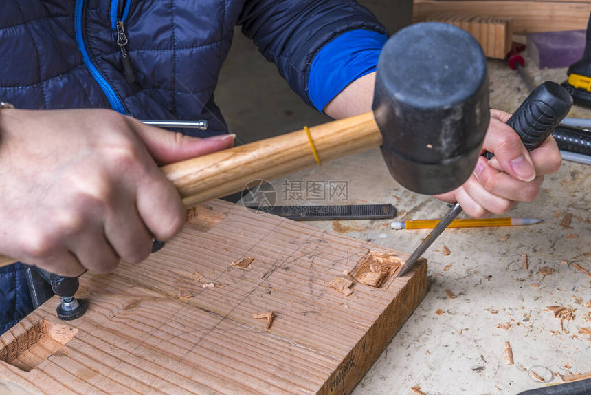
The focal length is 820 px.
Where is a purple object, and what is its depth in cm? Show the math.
Location: (556, 48)
Endpoints: (527, 51), (584, 45)
Apparent size = sqrt((584 - 527)^2 + (51 - 45)^2) = 57 px
True size: about 8.4 cm
Distance = focal length * true size / apparent size = 820 * 8.4 / 57 = 120.8 cm
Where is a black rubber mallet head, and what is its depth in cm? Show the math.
Location: (432, 106)
Endpoints: (431, 194), (433, 22)
Apparent size = sqrt((433 - 431)^2 + (194 - 22)^2) = 172 px
True size: about 12.6 cm
Distance = focal length * true size / apparent size = 820 * 12.6 / 172 = 60.1 cm
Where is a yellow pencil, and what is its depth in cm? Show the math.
Location: (464, 222)
Endpoints: (389, 225), (541, 221)
Apparent size = sqrt((541 - 389)^2 + (225 - 221)^2) = 152 px
True size: about 16.1 cm
Distance = focal length * true size / apparent size = 820 * 16.1 / 152 = 86.9 cm
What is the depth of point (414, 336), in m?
0.747
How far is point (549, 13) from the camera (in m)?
1.247
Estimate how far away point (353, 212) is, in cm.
89.5
